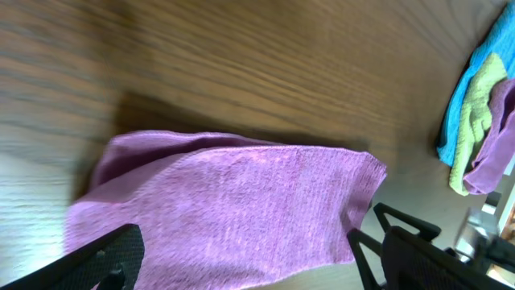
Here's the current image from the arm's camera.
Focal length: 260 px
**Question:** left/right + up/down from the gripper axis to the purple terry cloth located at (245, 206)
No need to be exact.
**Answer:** left: 0.01 meters; down: 0.07 meters

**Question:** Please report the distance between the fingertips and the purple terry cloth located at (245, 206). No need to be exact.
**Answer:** 0.13 meters

